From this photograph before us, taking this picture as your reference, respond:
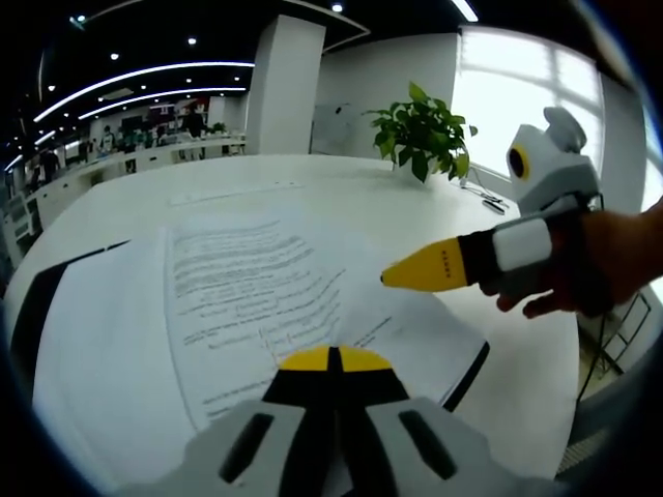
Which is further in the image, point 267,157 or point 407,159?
point 267,157

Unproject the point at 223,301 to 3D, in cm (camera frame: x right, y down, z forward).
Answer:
(-7.9, 3.8, 13.9)

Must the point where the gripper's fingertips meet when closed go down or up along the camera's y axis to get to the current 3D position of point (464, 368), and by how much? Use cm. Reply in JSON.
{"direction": "down", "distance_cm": 2.1}

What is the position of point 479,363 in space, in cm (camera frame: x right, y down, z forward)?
(11.0, 8.7, 12.0)

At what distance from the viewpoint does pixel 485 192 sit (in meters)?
1.082

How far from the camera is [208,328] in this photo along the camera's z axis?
0.382 ft

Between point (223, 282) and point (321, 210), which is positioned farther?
point (321, 210)

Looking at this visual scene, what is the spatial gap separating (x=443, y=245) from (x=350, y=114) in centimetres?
330.5

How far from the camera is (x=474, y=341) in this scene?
0.417 ft

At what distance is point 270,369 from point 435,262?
0.364 feet

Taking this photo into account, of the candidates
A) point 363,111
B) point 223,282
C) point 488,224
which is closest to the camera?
point 223,282

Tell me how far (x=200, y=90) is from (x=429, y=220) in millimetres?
7120

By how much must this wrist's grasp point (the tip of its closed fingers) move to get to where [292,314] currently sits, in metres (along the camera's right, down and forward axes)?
(-0.031, -0.014, 0.025)

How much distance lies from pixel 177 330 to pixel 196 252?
9.7cm

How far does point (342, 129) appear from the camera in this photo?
2943mm

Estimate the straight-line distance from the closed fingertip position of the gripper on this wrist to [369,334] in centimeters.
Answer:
2.5

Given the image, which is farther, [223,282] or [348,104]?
[348,104]

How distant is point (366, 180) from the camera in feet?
2.026

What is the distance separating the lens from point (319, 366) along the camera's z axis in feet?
0.283

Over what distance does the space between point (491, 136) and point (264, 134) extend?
2566 millimetres

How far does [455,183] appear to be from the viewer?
104.6 centimetres

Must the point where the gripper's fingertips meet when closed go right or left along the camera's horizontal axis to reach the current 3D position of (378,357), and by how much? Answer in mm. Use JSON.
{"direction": "right", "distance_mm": 18}

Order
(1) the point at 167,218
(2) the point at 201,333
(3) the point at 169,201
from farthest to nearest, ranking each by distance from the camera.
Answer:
(3) the point at 169,201
(1) the point at 167,218
(2) the point at 201,333

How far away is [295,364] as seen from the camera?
0.290 ft

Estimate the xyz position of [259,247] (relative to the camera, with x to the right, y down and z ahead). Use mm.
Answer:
(-74, -1, 209)

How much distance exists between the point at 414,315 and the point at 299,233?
6.14 inches

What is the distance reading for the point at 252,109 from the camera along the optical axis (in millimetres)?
2317
